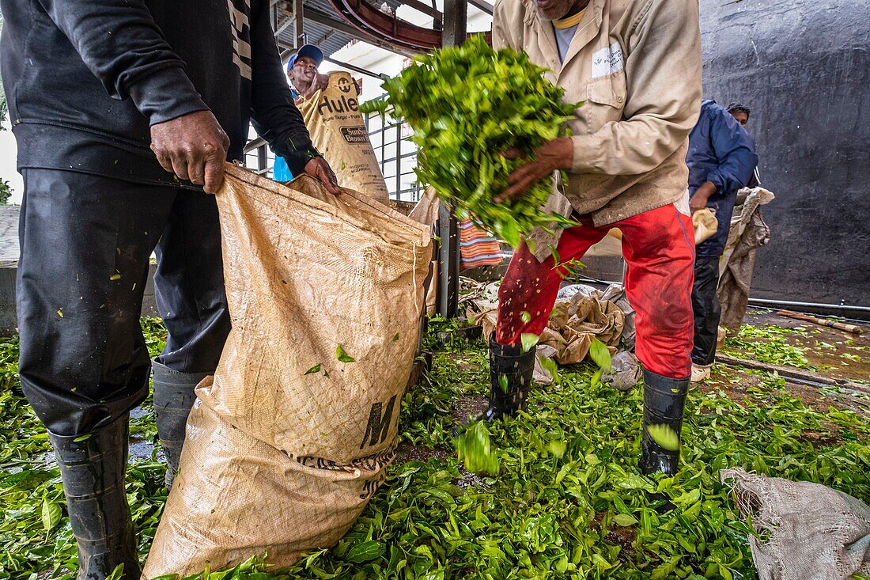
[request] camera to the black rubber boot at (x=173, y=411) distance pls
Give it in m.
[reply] 1.33 meters
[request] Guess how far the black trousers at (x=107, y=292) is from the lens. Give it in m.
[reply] 1.03 meters
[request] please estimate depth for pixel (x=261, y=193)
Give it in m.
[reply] 1.08 meters
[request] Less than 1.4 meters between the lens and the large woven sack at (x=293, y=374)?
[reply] yes
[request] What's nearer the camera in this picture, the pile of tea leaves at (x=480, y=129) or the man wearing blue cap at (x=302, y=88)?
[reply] the pile of tea leaves
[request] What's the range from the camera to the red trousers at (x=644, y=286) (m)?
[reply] 1.51 meters
